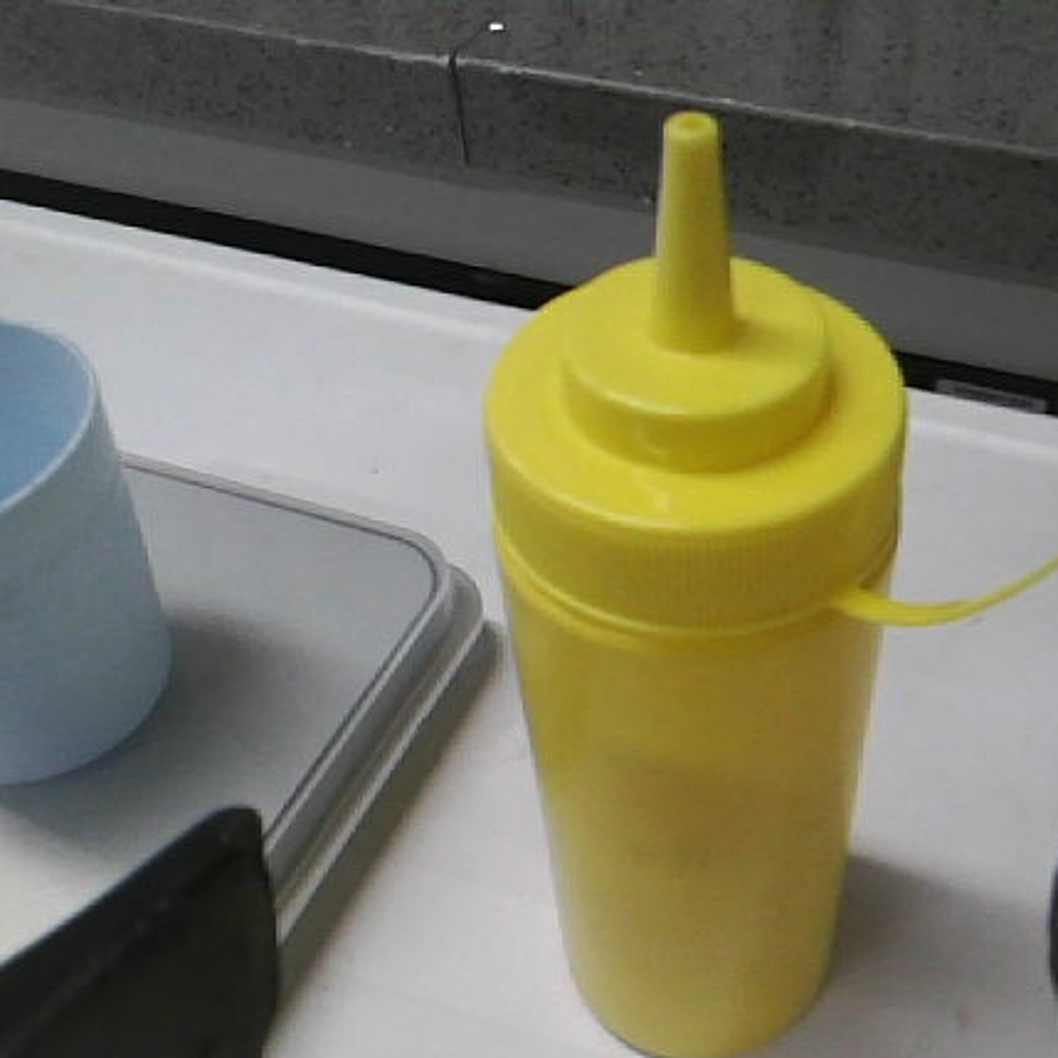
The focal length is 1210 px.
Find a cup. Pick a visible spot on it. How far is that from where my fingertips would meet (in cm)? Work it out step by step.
Where the fingertips would meet: pixel (694, 897), depth ≈ 11.7 cm
Cup: pixel (25, 652), depth ≈ 24.1 cm
Forward = object depth - fingertip depth = 24.1 - 11.7 = 12.4 cm
Right of the fingertips ≈ -12.9 cm
Down from the fingertips ≈ -1.4 cm
Straight-line distance = √(forward² + right² + down²) = √(12.4² + (-12.9)² + (-1.4)²) = 17.9 cm
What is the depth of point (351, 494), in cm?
39.8
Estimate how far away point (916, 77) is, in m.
0.389
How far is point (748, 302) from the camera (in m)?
0.168
